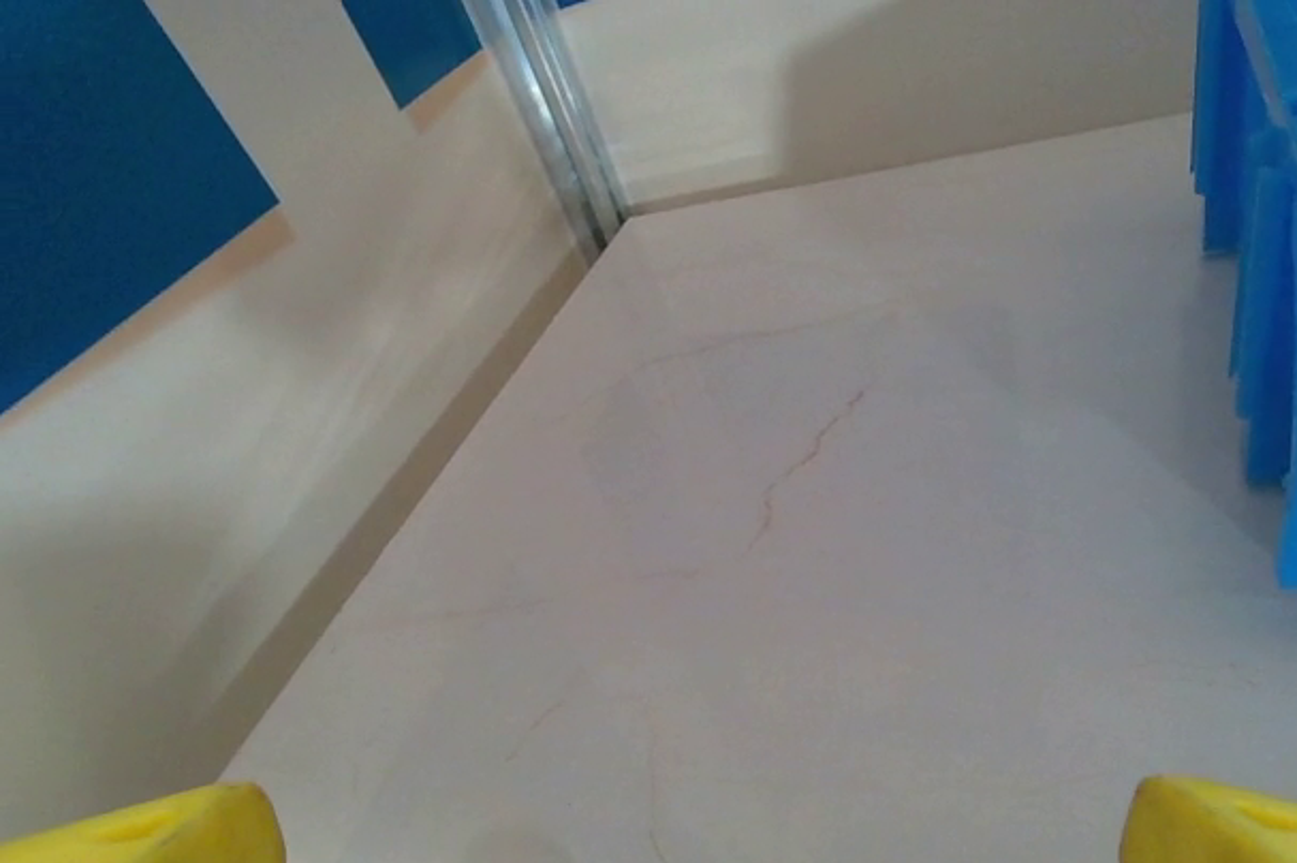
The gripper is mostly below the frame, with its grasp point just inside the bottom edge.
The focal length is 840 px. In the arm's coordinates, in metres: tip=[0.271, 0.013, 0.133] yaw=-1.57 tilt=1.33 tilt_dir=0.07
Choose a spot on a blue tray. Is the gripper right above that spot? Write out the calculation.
Blue tray: pixel (1278, 148)
Going straight down, the gripper lands: below the image
Gap right in the image: about 0.138 m
Gap up in the image: about 0.153 m
Image right, in the arm's axes = (cos(yaw), sin(yaw)) = (cos(-1.57), sin(-1.57)) = (0.001, -1.000)
Image up, in the arm's axes = (-sin(yaw), cos(yaw)) = (1.000, 0.001)
Move = gap right * image right + gap up * image up = 0.138 * (0.001, -1.000) + 0.153 * (1.000, 0.001) = (0.153, -0.138) m
Goal = tip + move = (0.271, 0.013) + (0.153, -0.138) = (0.424, -0.125) m
Distance to move = sqrt(0.153^2 + (-0.138)^2) = 0.206 m
Lined up (within 0.02 m)? 0.206 >= 0.02, so no
